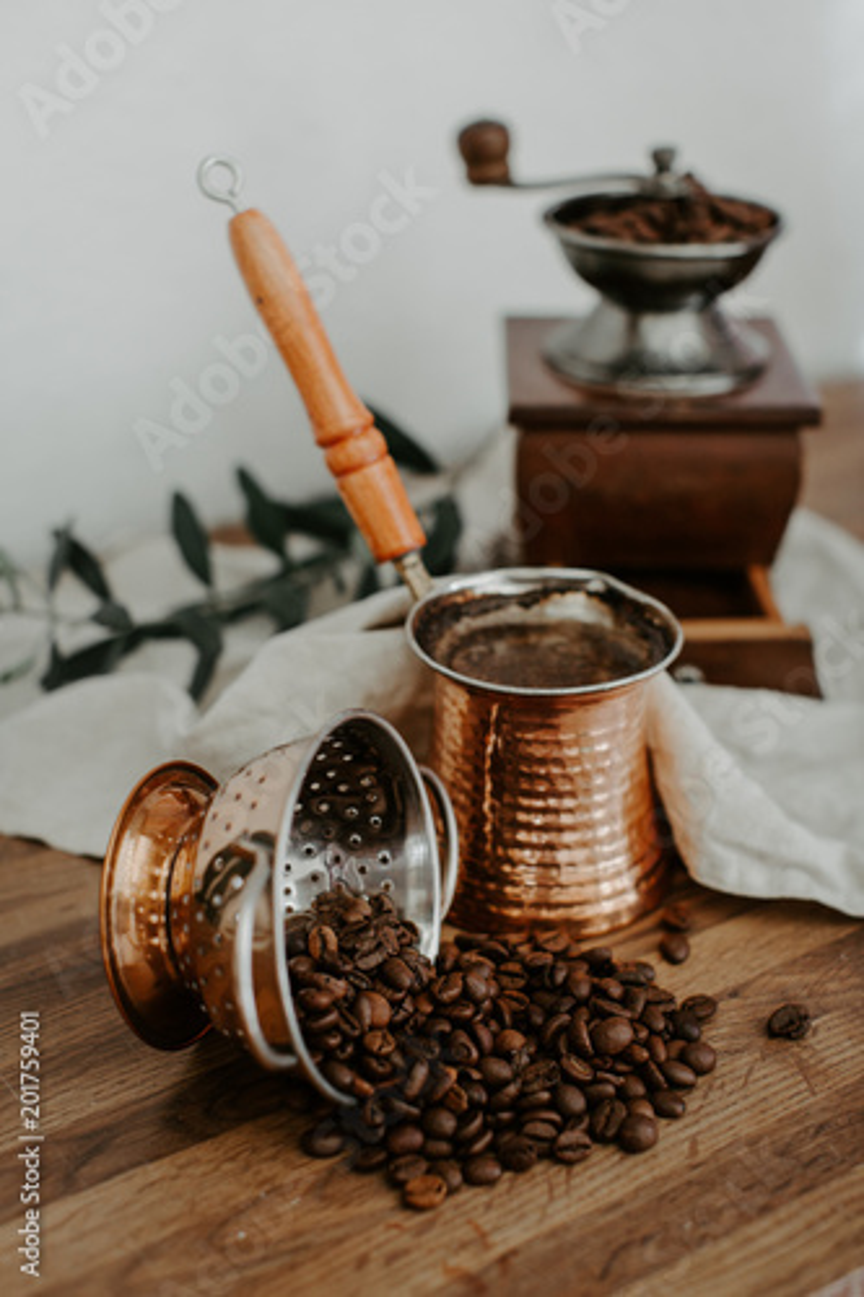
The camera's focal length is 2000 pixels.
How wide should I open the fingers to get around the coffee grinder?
9.4 cm

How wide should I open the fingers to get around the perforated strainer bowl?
9.5 cm

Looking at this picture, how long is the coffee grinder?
19.8 cm

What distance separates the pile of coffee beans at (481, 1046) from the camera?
50.3 cm

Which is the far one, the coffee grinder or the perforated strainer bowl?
the coffee grinder

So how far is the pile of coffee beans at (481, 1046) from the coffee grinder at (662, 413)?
23.0 cm

